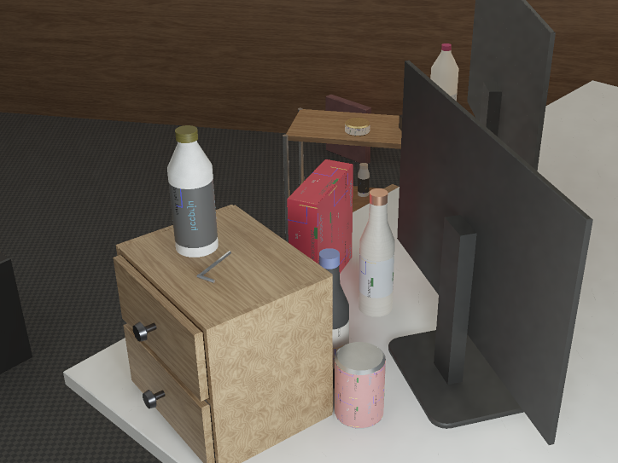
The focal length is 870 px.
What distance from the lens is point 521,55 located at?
5.075 ft

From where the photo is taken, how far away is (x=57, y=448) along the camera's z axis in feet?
8.318

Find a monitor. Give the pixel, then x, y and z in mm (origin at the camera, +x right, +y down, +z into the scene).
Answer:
(485, 268), at (246, 51, 1219)

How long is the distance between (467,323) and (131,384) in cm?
53.5

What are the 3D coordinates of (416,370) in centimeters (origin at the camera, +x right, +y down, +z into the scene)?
(17.0, 22.1, 138.7)

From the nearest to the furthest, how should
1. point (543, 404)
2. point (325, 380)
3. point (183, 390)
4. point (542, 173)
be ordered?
point (543, 404)
point (183, 390)
point (325, 380)
point (542, 173)

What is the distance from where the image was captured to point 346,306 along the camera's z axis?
51.61 inches

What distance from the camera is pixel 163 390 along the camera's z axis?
1263 mm

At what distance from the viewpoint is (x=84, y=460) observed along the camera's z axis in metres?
2.493

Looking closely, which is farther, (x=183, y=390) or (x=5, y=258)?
(x=5, y=258)

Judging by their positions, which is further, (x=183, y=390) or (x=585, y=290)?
(x=585, y=290)

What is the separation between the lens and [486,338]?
1.253 metres

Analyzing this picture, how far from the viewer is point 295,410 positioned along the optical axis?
125.9 cm

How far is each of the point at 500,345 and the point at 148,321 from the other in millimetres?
490

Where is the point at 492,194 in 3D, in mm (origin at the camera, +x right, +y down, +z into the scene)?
(244, -49, 1162)

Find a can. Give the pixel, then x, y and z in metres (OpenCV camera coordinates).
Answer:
(359, 384), at (0.072, 0.219, 1.242)

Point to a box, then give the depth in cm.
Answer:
(323, 212), 150.2 cm

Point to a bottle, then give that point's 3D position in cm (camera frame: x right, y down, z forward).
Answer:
(192, 196), at (-15.9, -4.8, 118.7)

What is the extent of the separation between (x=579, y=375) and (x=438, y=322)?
0.246 m

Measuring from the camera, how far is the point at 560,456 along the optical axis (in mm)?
1236

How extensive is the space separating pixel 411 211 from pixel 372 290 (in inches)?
6.05
